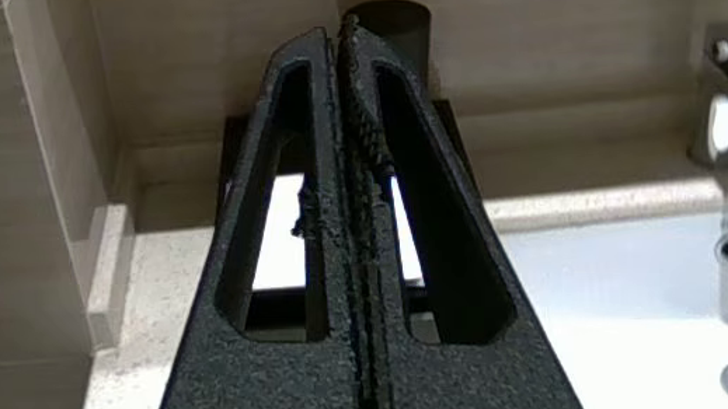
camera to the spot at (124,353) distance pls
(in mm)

718 millimeters.

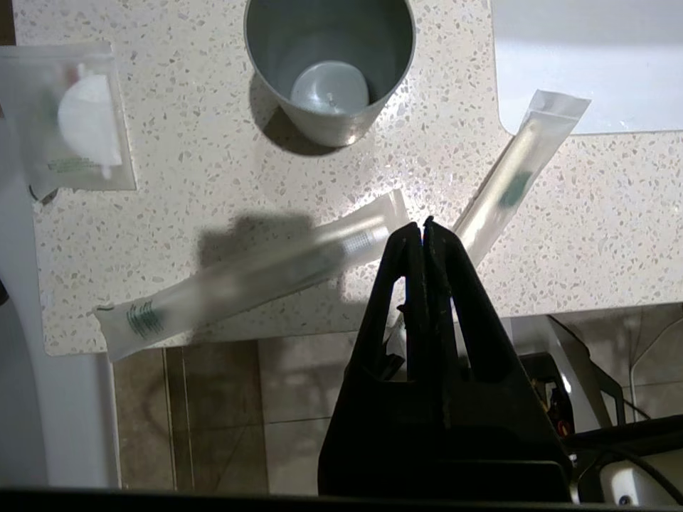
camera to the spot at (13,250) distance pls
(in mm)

545 millimeters.

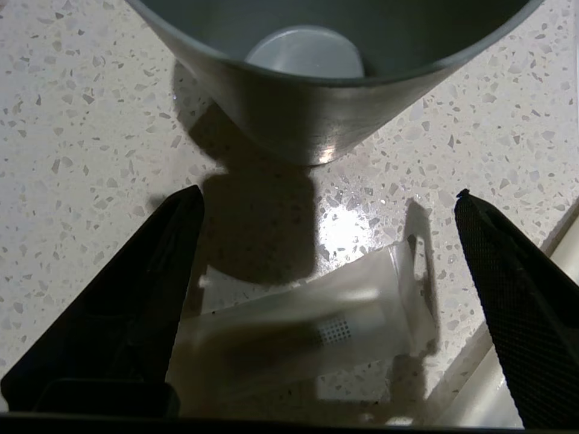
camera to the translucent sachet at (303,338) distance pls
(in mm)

149 millimeters.

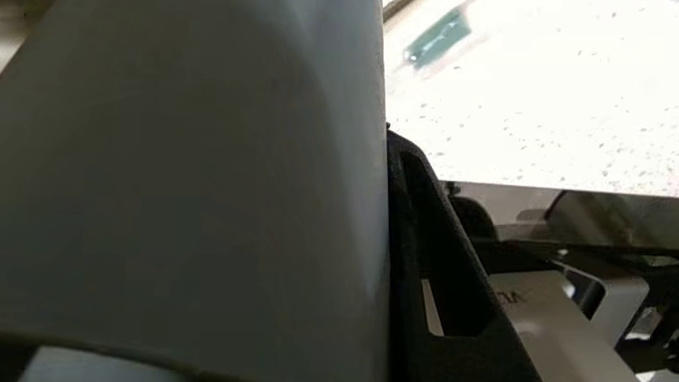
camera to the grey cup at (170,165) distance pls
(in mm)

69 millimeters.

